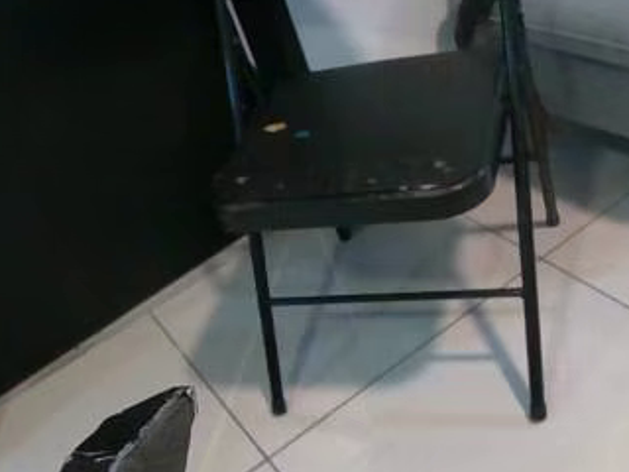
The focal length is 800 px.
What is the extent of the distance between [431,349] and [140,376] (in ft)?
1.578

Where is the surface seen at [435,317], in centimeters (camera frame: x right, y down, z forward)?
(18.8, 12.6, 122.2)

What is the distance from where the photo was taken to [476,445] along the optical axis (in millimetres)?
1019

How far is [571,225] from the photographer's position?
1280 millimetres

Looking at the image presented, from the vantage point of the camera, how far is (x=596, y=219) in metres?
1.275

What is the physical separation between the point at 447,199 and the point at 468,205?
2.7 cm

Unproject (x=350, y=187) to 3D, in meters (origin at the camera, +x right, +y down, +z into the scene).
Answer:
(0.042, -0.055, 0.907)

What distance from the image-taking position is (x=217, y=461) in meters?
1.129

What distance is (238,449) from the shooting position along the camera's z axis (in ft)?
3.720

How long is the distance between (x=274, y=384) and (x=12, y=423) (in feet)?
1.513

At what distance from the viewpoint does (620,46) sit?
1.083 m

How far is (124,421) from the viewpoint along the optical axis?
101 mm

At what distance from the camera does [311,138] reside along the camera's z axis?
1024 millimetres

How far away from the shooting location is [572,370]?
3.478 ft

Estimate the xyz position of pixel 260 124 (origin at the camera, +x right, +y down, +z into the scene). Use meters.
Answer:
(-0.071, -0.150, 1.091)

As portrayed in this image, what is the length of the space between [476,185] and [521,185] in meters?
0.141
